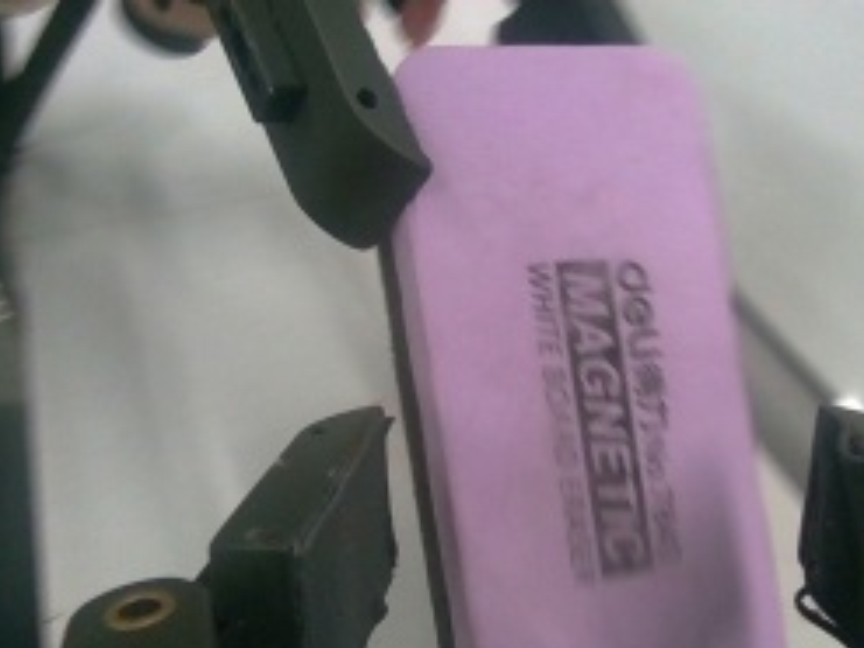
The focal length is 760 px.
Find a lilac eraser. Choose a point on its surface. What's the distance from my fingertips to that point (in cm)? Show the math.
Where the fingertips would meet: at (590, 464), depth ≈ 11.2 cm
Lilac eraser: at (561, 264), depth ≈ 9.8 cm
Ahead = object depth − fingertip depth = 9.8 − 11.2 = -1.4 cm
Right of the fingertips ≈ -0.5 cm
Down from the fingertips ≈ -2.6 cm
Straight-line distance = √(ahead² + right² + down²) = √((-1.4)² + (-0.5)² + (-2.6)²) = 3.0 cm
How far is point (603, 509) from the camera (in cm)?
9.7
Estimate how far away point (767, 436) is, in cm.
22.7
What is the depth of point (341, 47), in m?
0.100
